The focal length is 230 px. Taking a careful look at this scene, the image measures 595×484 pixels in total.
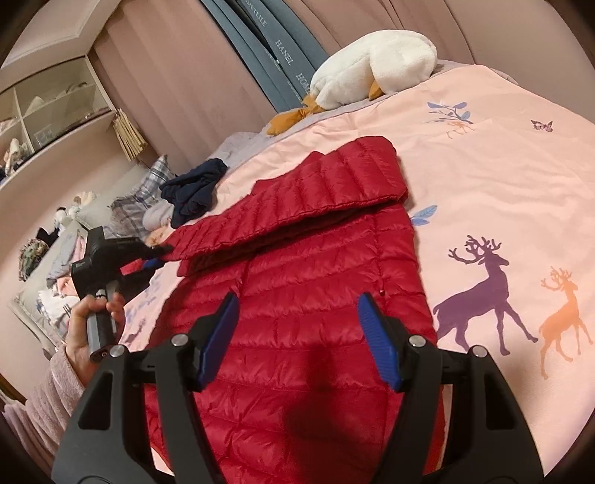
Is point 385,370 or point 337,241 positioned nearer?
point 385,370

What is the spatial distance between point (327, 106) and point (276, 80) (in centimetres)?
68.3

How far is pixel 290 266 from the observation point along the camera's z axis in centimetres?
24.6

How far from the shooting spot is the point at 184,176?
816mm

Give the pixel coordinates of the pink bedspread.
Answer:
(502, 186)

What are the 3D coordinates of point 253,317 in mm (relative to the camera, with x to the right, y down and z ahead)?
(-43, 80, 214)

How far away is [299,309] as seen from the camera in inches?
7.66

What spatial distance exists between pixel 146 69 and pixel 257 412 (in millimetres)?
2004

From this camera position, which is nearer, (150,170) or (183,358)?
(183,358)

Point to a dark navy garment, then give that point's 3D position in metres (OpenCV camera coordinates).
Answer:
(197, 186), at (-0.374, -0.187, 0.786)

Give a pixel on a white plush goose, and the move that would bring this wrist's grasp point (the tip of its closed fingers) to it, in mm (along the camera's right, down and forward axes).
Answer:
(372, 71), offset (231, -549, 417)

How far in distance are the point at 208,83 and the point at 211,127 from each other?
0.33 metres

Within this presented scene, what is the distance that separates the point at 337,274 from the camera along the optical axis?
20.3 centimetres

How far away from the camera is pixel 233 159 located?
1.05m

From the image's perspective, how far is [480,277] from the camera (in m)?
0.14

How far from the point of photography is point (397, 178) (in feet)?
0.81

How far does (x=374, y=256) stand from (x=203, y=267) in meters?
0.30

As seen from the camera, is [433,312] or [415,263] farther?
[415,263]

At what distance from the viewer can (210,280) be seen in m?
0.32

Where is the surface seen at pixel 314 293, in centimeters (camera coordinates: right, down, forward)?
(1.5, 5.1, 20.1)
